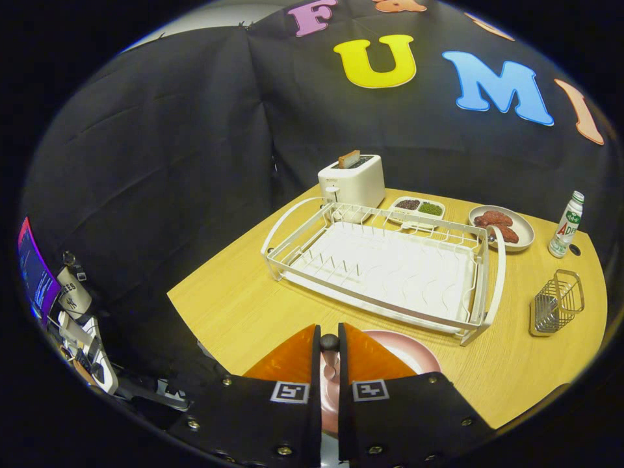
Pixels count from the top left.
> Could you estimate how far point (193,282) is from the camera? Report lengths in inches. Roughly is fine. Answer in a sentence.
In camera coordinates, point (193,282) has a depth of 20 inches.
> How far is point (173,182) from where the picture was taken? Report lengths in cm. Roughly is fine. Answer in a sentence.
In camera coordinates, point (173,182) has a depth of 72 centimetres.
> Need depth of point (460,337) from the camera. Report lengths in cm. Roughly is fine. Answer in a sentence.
Point (460,337) appears at a camera distance of 24 centimetres.
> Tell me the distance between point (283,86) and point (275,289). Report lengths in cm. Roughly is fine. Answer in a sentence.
Taking depth into account, point (283,86) and point (275,289) are 97 centimetres apart.
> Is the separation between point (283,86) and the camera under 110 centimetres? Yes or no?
yes
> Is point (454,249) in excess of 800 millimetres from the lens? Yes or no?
no
